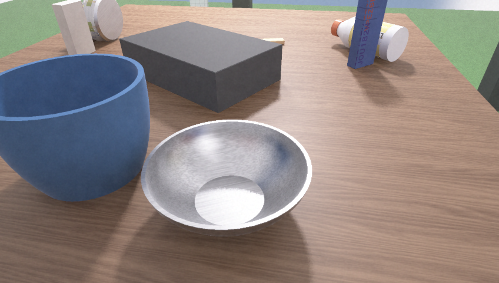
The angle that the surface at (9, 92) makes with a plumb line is 3°.
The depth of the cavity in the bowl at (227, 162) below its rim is 3.8 cm.
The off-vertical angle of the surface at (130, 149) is 10°.
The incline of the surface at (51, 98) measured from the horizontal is 84°.
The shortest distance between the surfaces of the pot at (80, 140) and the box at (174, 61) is 8.8 cm.
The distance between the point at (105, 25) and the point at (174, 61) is 28.9 cm.
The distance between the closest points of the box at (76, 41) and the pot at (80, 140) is 26.7 cm.
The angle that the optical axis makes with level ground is 35°.
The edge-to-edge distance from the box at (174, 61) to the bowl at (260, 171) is 8.5 cm.
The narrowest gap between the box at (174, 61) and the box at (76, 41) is 12.1 cm.
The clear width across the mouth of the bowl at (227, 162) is 12.3 cm.
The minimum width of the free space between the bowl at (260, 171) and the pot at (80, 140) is 1.7 cm.
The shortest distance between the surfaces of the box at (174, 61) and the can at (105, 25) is 14.5 cm.
